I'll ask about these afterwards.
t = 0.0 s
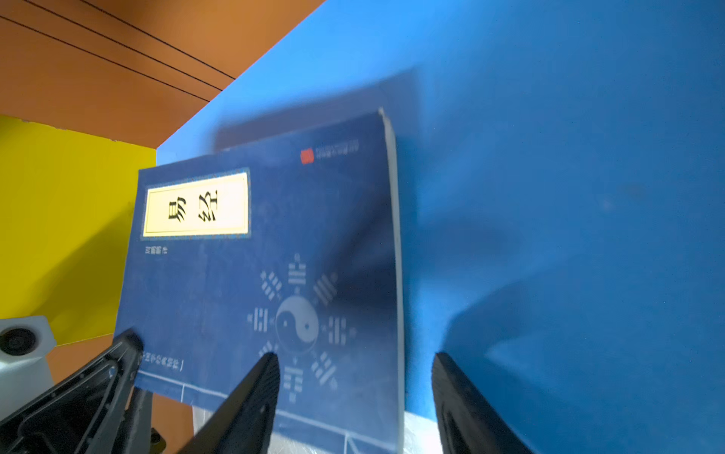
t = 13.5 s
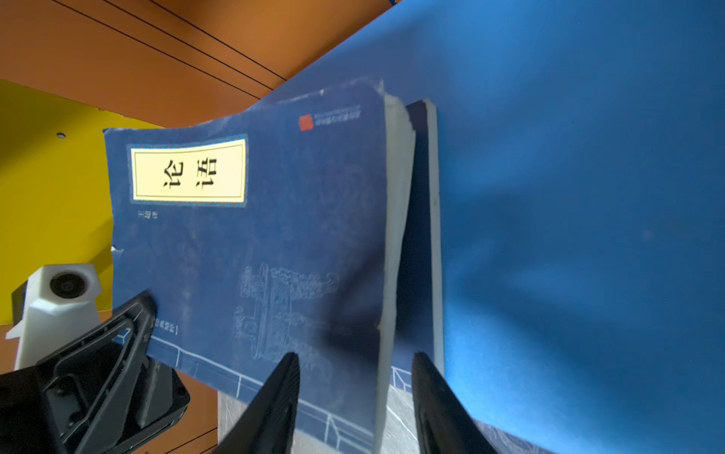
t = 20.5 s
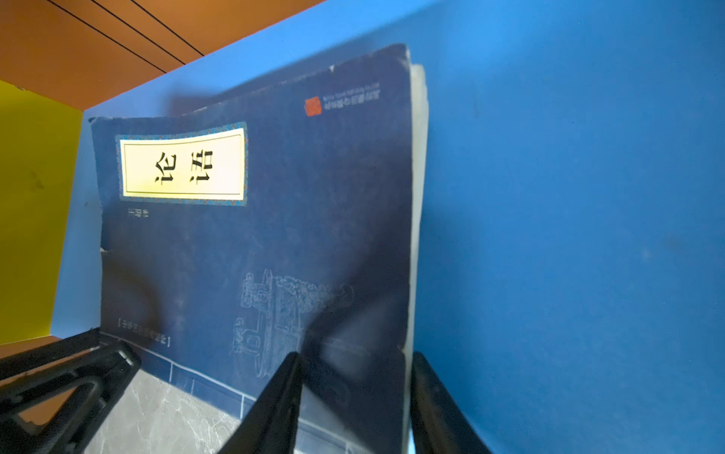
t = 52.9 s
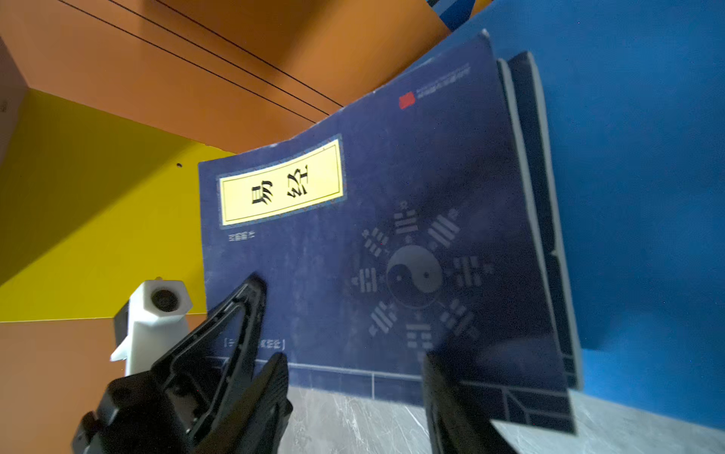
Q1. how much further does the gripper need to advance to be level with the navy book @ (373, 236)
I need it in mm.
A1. 47

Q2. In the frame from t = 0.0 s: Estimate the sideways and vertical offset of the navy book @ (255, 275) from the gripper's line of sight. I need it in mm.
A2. 47 left, 8 up

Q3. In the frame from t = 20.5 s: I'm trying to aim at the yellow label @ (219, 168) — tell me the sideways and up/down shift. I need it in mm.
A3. 61 left, 54 up

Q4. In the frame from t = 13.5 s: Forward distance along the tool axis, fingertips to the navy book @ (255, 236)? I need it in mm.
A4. 50

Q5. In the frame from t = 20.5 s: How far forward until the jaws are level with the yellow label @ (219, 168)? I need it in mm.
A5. 55

